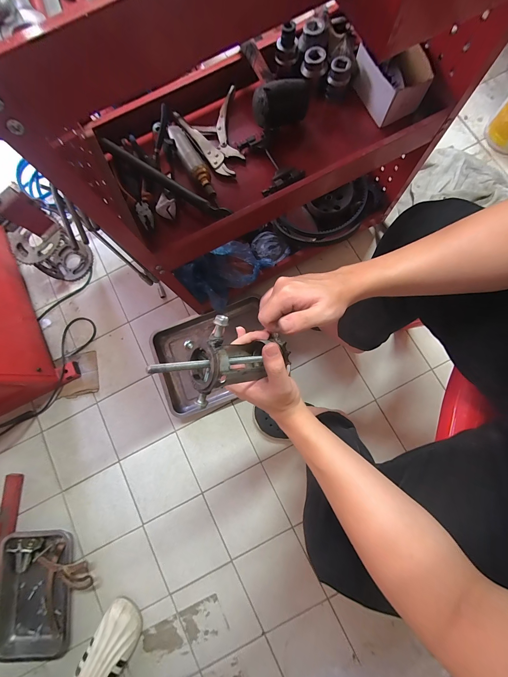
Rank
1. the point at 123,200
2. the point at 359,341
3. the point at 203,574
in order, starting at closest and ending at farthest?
the point at 123,200 < the point at 359,341 < the point at 203,574

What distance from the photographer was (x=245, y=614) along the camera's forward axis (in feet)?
2.336

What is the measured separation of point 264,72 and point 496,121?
0.838 m

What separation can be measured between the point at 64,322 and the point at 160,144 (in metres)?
0.649

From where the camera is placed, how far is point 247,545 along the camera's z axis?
0.741m

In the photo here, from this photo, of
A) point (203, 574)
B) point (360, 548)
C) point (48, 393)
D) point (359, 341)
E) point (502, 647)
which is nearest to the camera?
point (502, 647)

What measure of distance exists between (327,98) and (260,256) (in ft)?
1.211

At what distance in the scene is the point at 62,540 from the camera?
0.764 m

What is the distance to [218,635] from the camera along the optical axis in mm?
700

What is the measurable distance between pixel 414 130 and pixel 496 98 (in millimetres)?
796

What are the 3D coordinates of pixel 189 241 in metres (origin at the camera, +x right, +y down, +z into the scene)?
(-0.118, -0.179, 0.479)

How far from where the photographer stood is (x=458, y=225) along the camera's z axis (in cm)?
29.1

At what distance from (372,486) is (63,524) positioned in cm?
91.8

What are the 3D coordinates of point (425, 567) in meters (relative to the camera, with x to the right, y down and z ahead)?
(0.149, 0.199, 0.225)

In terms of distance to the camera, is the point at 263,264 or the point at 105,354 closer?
the point at 263,264

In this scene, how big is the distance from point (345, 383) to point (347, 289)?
576 millimetres

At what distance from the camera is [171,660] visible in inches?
27.23

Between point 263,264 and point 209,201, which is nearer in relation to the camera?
point 209,201

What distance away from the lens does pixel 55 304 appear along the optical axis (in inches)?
34.63

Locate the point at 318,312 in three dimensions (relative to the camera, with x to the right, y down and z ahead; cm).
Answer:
(6.7, -2.7, 27.1)

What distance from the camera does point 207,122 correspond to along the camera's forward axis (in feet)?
1.871

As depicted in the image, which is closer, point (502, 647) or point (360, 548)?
point (502, 647)

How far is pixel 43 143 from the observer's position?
0.782ft
